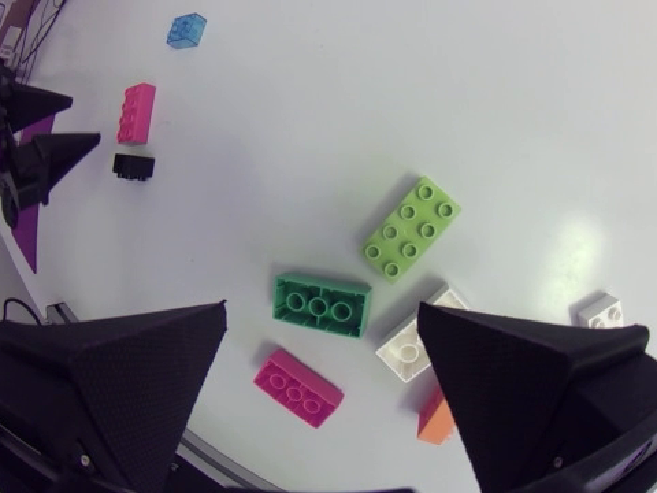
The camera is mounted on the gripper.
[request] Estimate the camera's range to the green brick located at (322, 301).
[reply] 0.210 m
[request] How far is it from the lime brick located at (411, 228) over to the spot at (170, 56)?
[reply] 0.292 m
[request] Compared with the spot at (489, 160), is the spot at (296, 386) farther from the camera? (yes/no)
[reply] yes
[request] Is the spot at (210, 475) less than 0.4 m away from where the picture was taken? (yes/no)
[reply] yes
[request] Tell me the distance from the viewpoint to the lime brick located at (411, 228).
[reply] 0.181 m
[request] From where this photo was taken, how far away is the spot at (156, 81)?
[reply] 0.258 m
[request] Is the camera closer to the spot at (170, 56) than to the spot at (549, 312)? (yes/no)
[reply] no
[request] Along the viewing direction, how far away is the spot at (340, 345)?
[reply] 0.223 m
